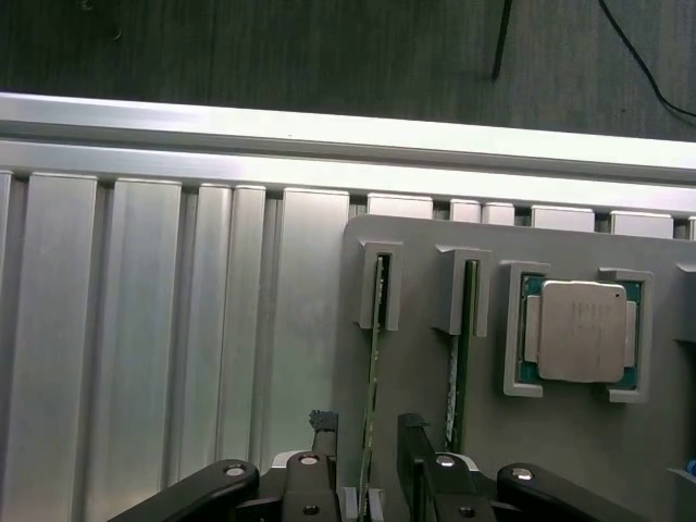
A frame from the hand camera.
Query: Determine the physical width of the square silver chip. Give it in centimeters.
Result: 3.8
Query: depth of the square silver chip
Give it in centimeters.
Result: 18.3
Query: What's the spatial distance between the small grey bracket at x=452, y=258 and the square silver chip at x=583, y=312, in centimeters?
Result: 6.2
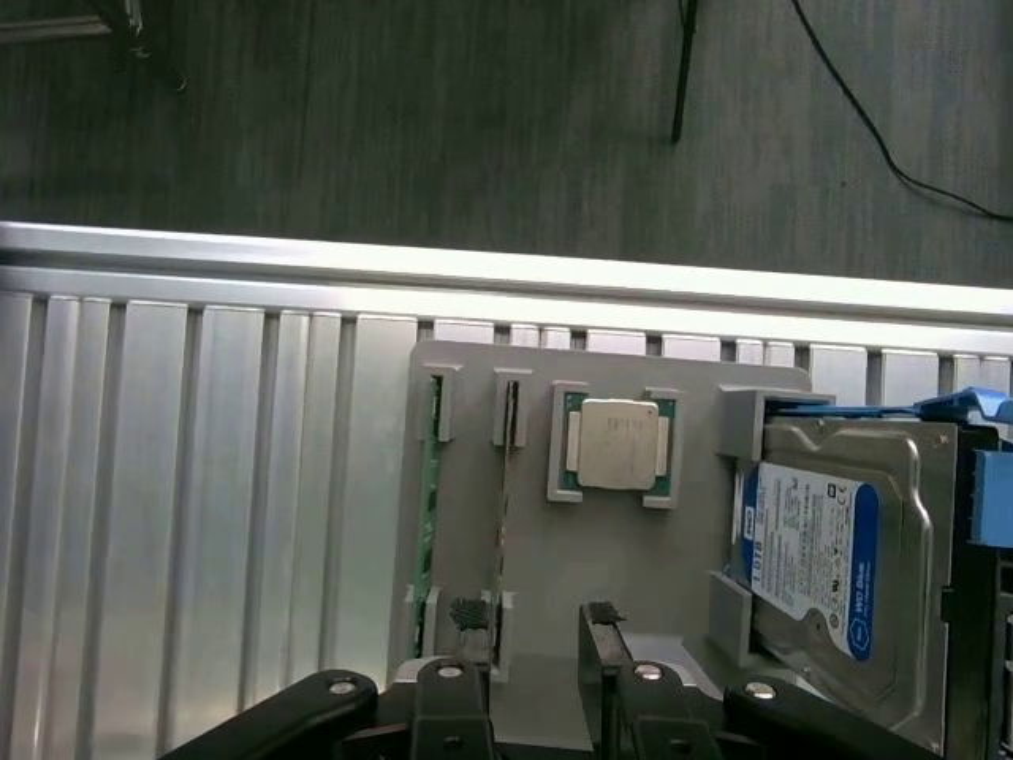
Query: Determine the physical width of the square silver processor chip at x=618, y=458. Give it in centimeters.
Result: 3.8
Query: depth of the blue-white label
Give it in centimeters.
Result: 23.8
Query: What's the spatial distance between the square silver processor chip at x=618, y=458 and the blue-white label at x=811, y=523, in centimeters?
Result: 9.2
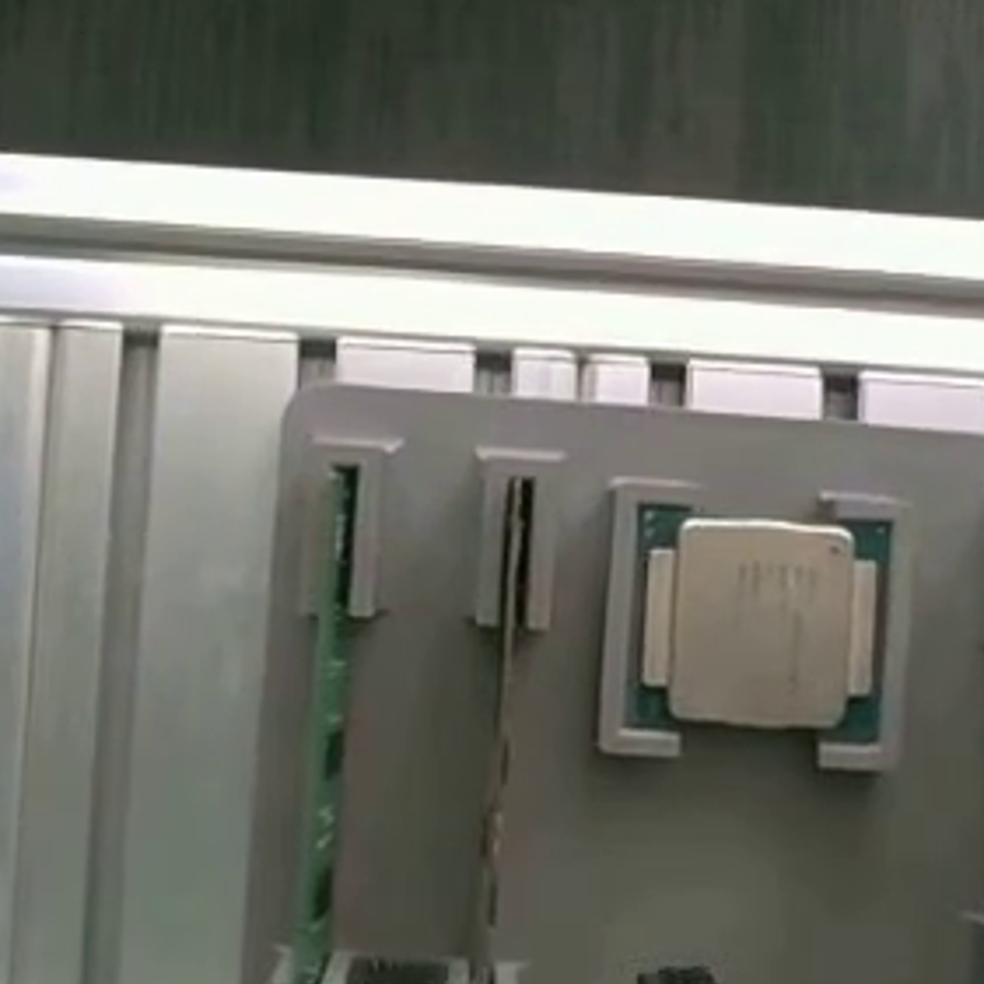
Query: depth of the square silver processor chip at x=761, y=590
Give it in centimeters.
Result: 29.2
